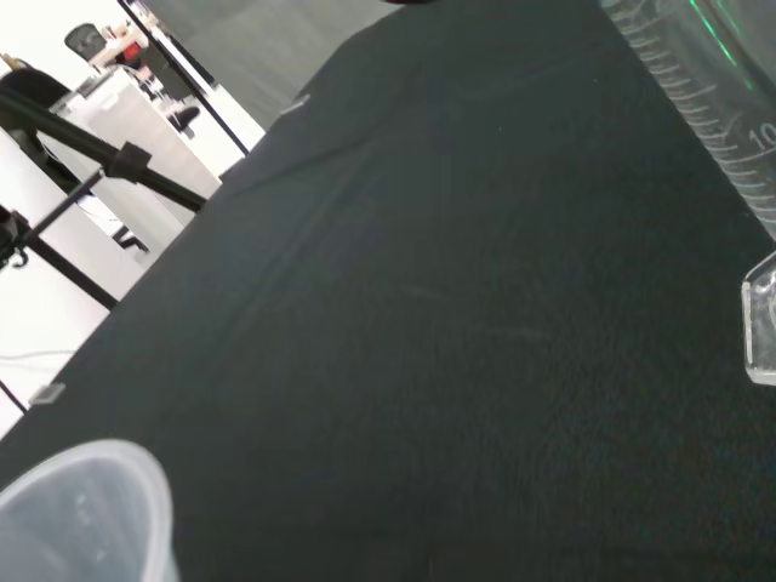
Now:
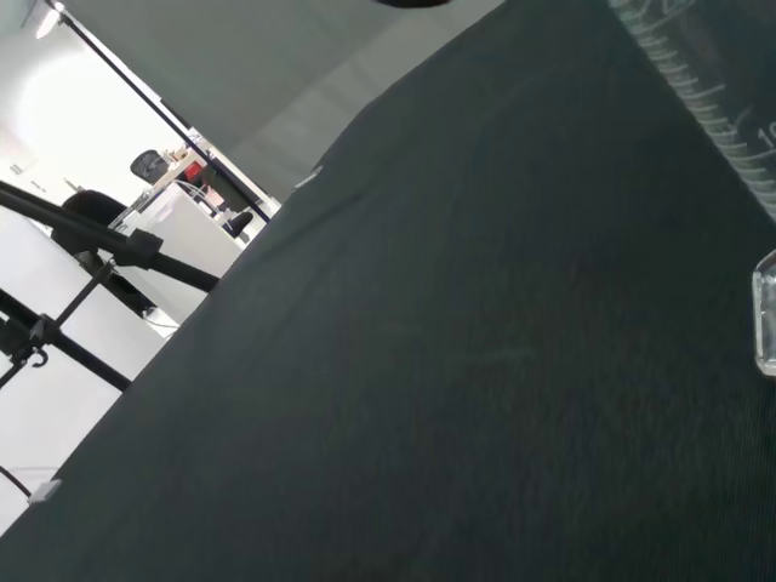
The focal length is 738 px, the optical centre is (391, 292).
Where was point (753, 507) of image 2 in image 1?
[719, 479]
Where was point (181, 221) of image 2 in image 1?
[128, 111]
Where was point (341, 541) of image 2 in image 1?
[385, 470]
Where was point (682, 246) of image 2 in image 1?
[673, 265]
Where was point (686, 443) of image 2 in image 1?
[673, 427]
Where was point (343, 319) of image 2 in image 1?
[358, 271]
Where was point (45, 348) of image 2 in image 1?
[26, 250]
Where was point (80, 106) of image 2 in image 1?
out of view
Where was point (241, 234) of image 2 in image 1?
[187, 129]
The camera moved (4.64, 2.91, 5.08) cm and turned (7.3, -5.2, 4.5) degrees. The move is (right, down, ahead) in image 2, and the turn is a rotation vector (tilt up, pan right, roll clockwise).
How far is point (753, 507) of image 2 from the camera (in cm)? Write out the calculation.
Match in image 1: (719, 479)
Lens distortion: small
With the camera's turn undone = (719, 479) rotated by (-7.3, 5.2, -4.5) degrees = (838, 563)
Parallax in x = 838 − 753 = 85 px
Pixels from centre = 838 − 391 = 447 px
Depth = (focal length × move right − pixels from centre × move ahead) ÷ parallax = (738 × 4.64 − 447 × 5.08) ÷ 85 = (3424.32 − 2270.76) ÷ 85 = 1153.56 ÷ 85 = 13.6 cm
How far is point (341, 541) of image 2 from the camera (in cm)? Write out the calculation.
Match in image 1: (385, 470)
Lens distortion: small
With the camera's turn undone = (385, 470) rotated by (-7.3, 5.2, -4.5) degrees = (472, 571)
Parallax in x = 472 − 341 = 131 px
Pixels from centre = 472 − 391 = 81 px
Depth = (focal length × move right − pixels from centre × move ahead) ÷ parallax = (738 × 4.64 − 81 × 5.08) ÷ 131 = (3424.32 − 411.48) ÷ 131 = 3012.84 ÷ 131 = 23.0 cm
